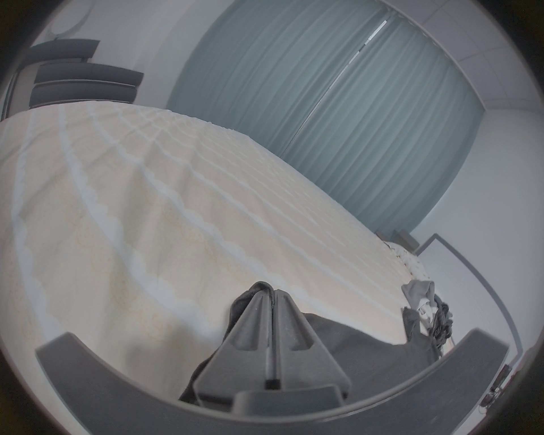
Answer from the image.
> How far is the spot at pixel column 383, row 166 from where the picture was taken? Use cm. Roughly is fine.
The camera is 115 cm from the spot at pixel column 383, row 166.
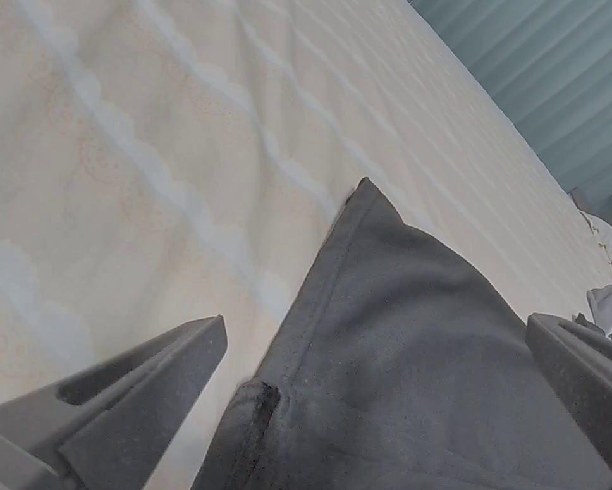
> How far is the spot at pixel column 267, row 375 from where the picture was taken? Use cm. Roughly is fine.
The camera is 15 cm from the spot at pixel column 267, row 375.
